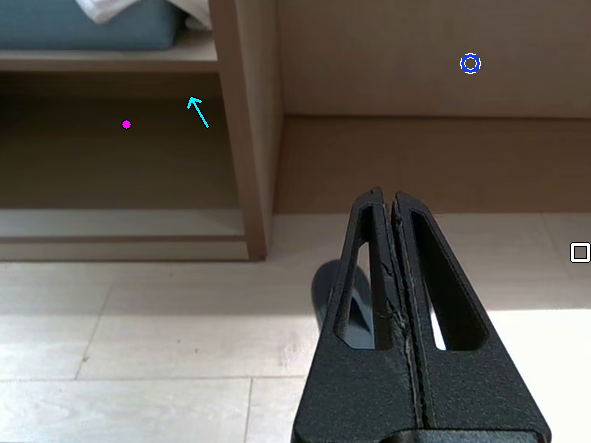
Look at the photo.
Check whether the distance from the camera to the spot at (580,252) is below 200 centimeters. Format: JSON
{"result": true}
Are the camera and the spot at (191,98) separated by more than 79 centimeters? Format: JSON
{"result": true}
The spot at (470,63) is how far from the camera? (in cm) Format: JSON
{"result_cm": 120.1}
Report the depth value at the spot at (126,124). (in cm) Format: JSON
{"result_cm": 120.4}
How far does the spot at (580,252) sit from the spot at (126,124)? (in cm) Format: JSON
{"result_cm": 109.8}
